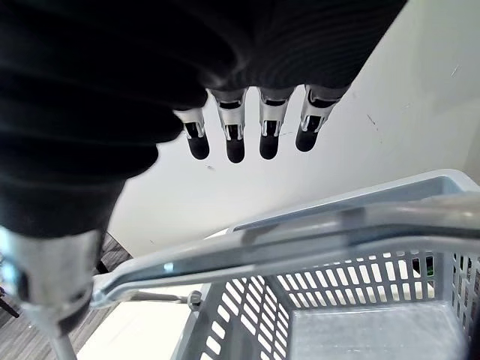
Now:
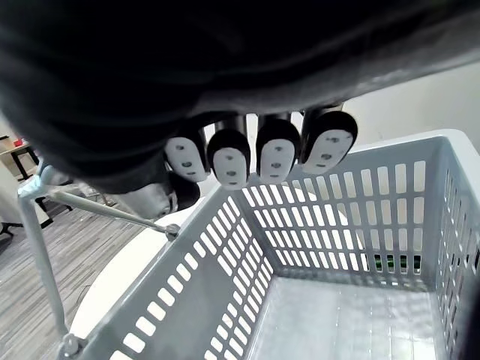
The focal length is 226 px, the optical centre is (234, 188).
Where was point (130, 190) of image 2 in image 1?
on the gripper
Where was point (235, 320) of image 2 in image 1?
out of view
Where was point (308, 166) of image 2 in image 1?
moved
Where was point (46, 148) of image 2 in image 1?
on the gripper
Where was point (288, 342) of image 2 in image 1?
out of view
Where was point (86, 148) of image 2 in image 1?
on the gripper
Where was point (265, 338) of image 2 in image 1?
out of view
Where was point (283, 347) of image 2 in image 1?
out of view
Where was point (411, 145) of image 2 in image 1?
moved
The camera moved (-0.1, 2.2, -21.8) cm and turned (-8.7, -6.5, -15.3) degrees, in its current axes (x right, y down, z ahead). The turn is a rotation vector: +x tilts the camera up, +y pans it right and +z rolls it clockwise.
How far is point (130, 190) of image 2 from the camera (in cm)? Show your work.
Same point in image 1: it moves with the camera, so can't triangulate
Estimated depth ≈ 8.1 cm
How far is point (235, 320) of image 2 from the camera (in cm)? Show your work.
Same point in image 1: out of view, so can't triangulate
Estimated depth ≈ 27.8 cm
